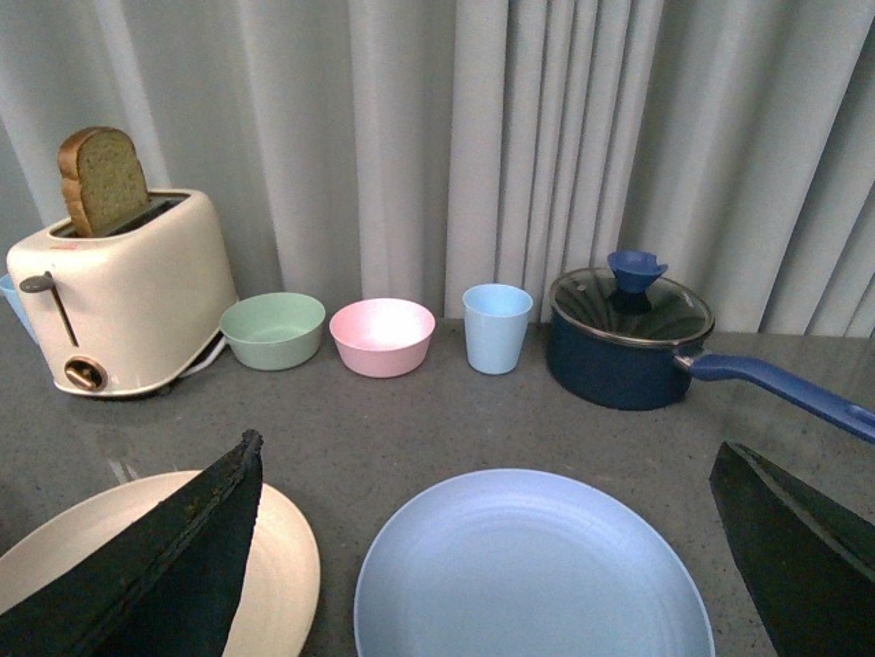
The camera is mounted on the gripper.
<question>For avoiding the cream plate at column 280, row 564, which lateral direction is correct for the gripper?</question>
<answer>Right</answer>
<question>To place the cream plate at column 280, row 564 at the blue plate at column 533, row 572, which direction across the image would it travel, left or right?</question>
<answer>Right</answer>
